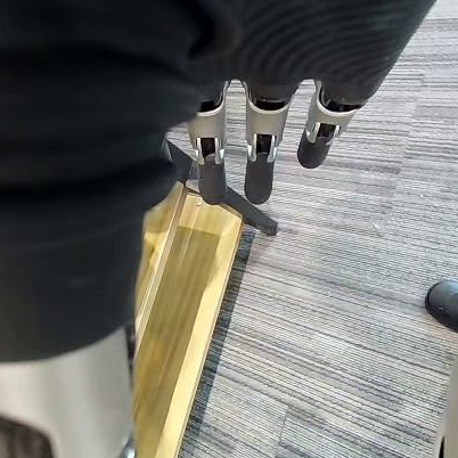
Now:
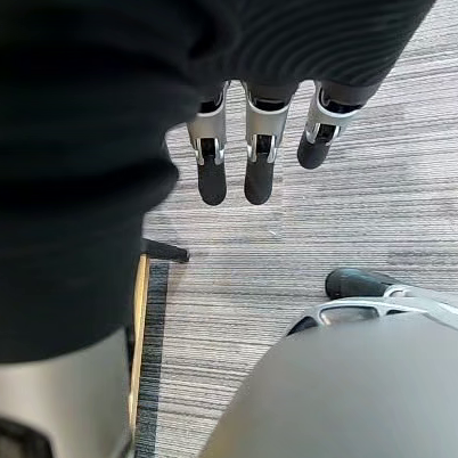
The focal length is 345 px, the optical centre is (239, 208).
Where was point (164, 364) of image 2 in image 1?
[231, 329]
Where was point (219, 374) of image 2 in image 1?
[285, 355]
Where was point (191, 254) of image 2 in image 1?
[280, 229]
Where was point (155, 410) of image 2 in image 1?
[214, 372]
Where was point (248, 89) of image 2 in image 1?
on the gripper
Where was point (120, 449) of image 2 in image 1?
on the gripper
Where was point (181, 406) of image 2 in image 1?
[240, 375]
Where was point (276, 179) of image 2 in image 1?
[391, 170]
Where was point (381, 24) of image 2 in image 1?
on the gripper
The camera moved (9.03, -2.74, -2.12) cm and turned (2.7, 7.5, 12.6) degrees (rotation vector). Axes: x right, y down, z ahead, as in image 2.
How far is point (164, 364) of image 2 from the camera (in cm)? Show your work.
Match in image 1: (231, 329)
Lens distortion: small
Corrected for the turn = (231, 329) rotated by (-2.7, -7.5, -12.6) degrees = (214, 352)
Disparity in x = 214 − 164 = 50 px
Pixels from centre = 214 − 239 = -25 px
Depth = (focal length × move right − pixels from centre × move ahead) ÷ disparity = (345 × 9.03 − (-25) × (-2.12)) ÷ 50 = (3115.35 − 53) ÷ 50 = 3062.35 ÷ 50 = 61.2 cm
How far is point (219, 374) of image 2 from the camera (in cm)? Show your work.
Match in image 1: (285, 355)
Lens distortion: small
Corrected for the turn = (285, 355) rotated by (-2.7, -7.5, -12.6) degrees = (273, 363)
Disparity in x = 273 − 219 = 54 px
Pixels from centre = 273 − 239 = 34 px
Depth = (focal length × move right − pixels from centre × move ahead) ÷ disparity = (345 × 9.03 − 34 × (-2.12)) ÷ 54 = (3115.35 − (-72.08)) ÷ 54 = 3187.43 ÷ 54 = 59.0 cm
